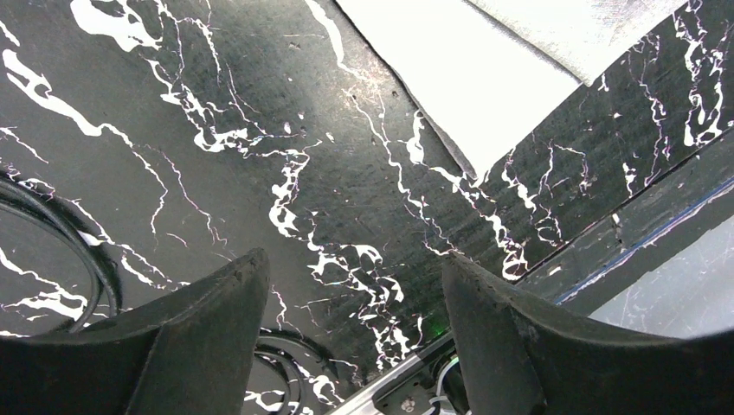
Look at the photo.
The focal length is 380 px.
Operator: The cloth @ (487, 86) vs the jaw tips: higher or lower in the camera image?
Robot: Higher.
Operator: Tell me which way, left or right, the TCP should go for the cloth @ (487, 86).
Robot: Right.
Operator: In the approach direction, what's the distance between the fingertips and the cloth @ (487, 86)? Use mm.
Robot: Approximately 150 mm.
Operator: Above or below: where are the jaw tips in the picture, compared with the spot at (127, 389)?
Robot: Above.
